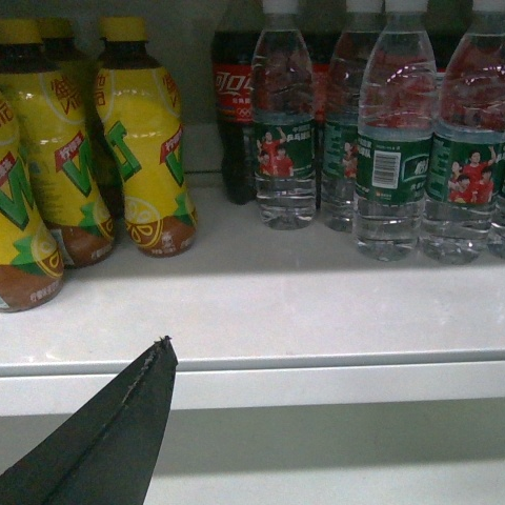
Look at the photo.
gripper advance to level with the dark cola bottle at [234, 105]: 39.6 cm
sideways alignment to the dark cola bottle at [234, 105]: 8.4 cm left
